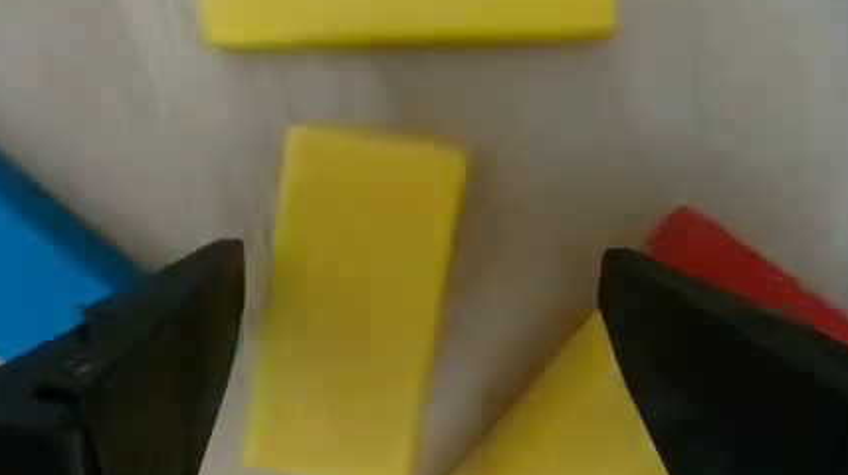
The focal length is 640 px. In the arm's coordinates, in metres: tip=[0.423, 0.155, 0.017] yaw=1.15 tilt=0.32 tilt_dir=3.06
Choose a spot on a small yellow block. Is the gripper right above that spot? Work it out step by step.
Small yellow block: at (565, 462)
Where the gripper would land: (435, 276)
Gap right in the picture ≈ 0.022 m
Gap up in the picture ≈ -0.033 m
Picture right, in the arm's axes = (cos(yaw), sin(yaw)) = (cos(1.15), sin(1.15)) = (0.408, 0.913)
Picture up, in the arm's axes = (-sin(yaw), cos(yaw)) = (-0.913, 0.408)
Move = gap right × picture right + gap up × picture up = 0.022 × (0.408, 0.913) + (-0.033) × (-0.913, 0.408) = (0.039, 0.007) m
New position = tip + move = (0.423, 0.155) + (0.039, 0.007) = (0.462, 0.162) m
Length of the move = √(0.039² + 0.007²) = 0.040 m
Lined up (within 0.02 m)? 0.040 ≥ 0.02, so no
